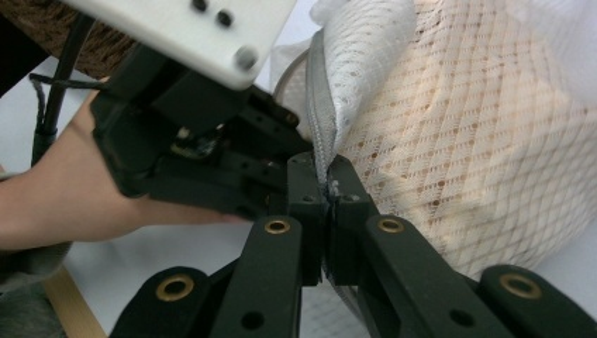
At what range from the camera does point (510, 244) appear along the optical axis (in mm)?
134

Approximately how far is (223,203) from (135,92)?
0.178 feet

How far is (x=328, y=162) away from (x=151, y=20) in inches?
2.45

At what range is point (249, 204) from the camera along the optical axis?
13.3 cm

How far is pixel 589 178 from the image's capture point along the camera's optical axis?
0.471 ft

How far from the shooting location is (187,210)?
0.15m

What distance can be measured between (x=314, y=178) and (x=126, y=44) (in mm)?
306

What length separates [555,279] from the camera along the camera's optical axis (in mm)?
156

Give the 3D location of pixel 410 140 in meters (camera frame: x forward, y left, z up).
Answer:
(0.132, -0.049, 0.013)

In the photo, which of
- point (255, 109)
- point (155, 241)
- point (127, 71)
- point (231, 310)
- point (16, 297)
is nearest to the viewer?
point (231, 310)

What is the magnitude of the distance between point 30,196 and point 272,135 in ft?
0.42

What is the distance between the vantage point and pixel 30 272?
0.19 meters

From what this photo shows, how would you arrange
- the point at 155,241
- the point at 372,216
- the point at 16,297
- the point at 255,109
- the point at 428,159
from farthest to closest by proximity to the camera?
1. the point at 16,297
2. the point at 155,241
3. the point at 255,109
4. the point at 428,159
5. the point at 372,216

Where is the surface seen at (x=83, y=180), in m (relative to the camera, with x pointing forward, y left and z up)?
(0.148, 0.104, -0.006)

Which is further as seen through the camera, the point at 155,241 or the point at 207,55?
the point at 155,241

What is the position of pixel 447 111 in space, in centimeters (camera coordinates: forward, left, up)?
(13.8, -6.8, 2.6)

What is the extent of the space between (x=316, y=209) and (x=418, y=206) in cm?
6.5

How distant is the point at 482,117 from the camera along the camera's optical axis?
13.8 centimetres

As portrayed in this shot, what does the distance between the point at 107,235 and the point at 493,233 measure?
18.9 centimetres

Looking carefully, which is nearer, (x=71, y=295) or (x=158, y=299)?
(x=158, y=299)

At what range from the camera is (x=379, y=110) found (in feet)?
0.45

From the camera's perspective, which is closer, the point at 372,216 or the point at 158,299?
the point at 158,299

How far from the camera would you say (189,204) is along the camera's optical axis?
0.427ft
